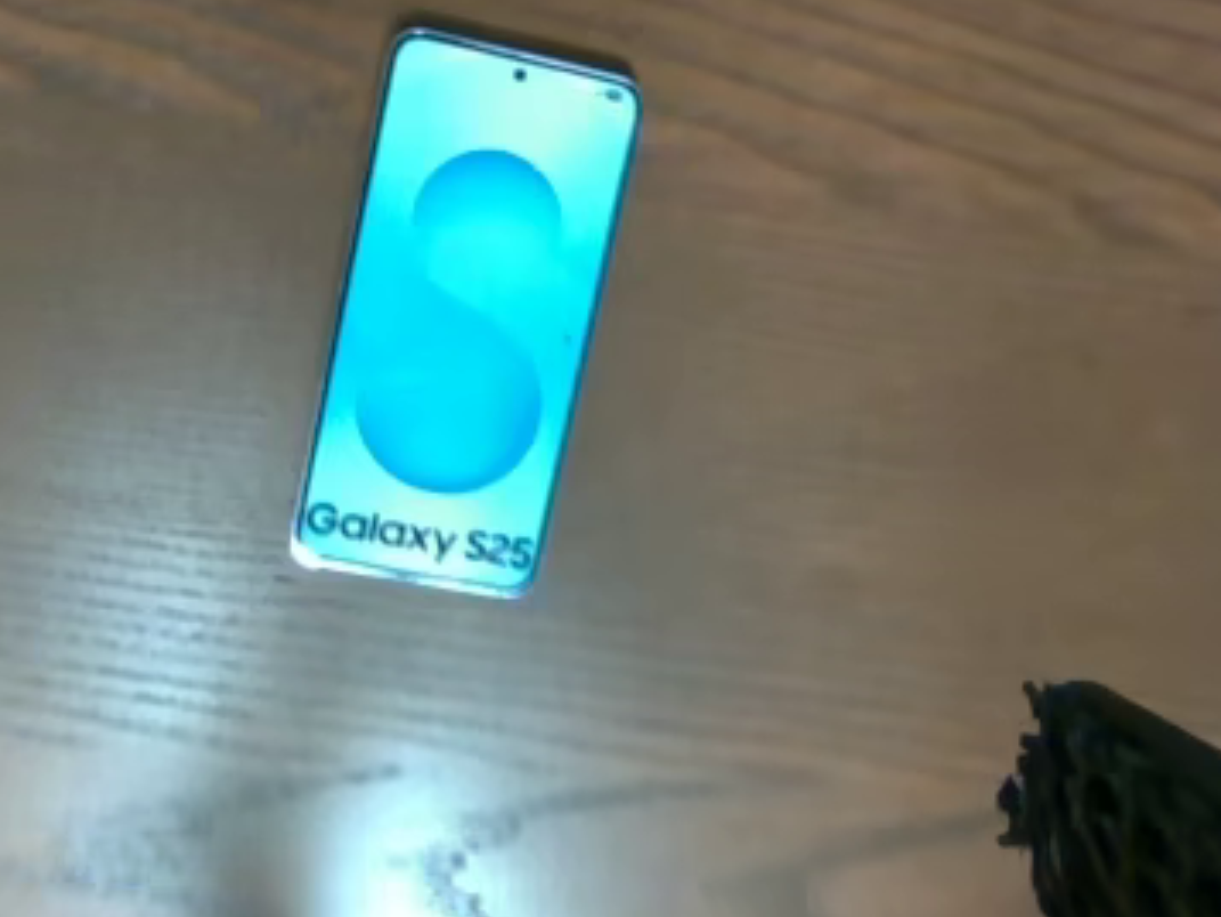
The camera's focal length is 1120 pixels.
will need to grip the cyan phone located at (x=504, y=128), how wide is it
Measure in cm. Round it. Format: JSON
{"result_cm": 7}
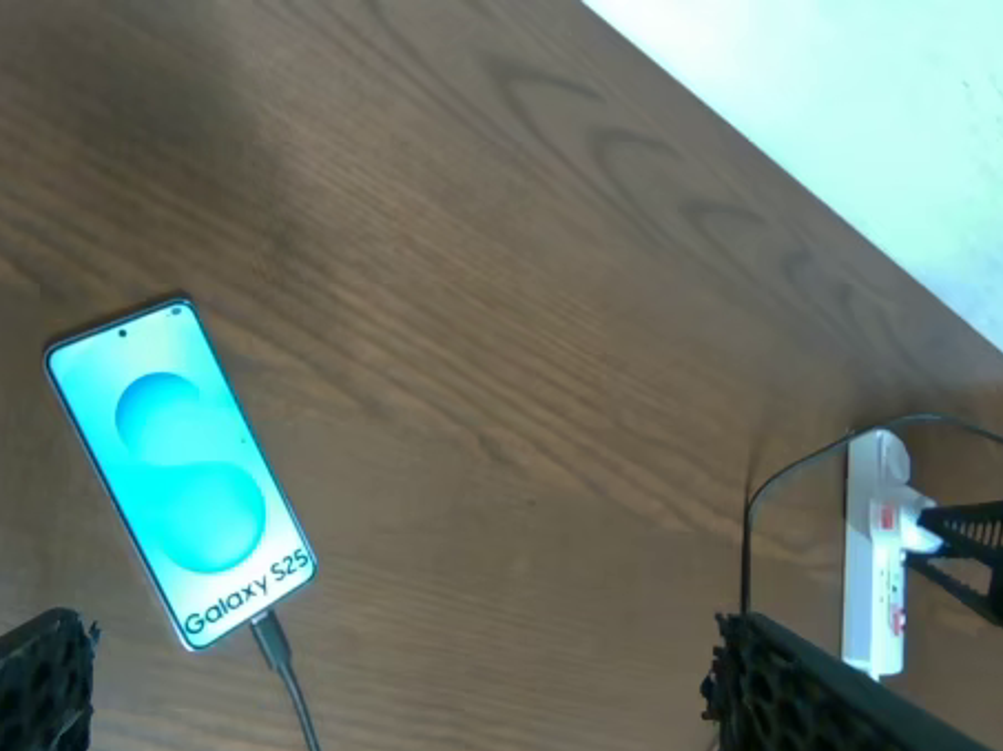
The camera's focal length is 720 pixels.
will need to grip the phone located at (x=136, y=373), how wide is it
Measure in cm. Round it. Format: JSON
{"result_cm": 7}
